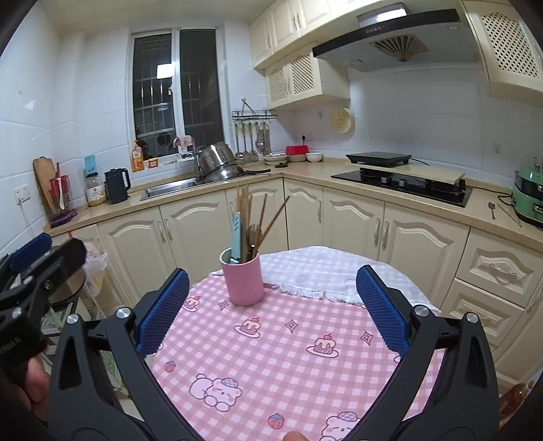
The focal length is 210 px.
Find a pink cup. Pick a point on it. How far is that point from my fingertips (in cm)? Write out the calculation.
Where the fingertips would meet: at (275, 266), depth: about 12.9 cm
Pink cup: at (244, 277), depth: about 39.2 cm
Ahead = object depth - fingertip depth = 39.2 - 12.9 = 26.3 cm
Right of the fingertips: about -5.8 cm
Down from the fingertips: about 9.8 cm
Distance = sqrt(ahead^2 + right^2 + down^2) = sqrt(26.3^2 + (-5.8)^2 + 9.8^2) = 28.7 cm
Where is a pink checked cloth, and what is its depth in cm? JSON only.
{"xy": [272, 368], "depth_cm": 26.3}
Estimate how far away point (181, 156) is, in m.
1.53
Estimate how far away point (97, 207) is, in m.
1.10
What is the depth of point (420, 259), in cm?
69.8
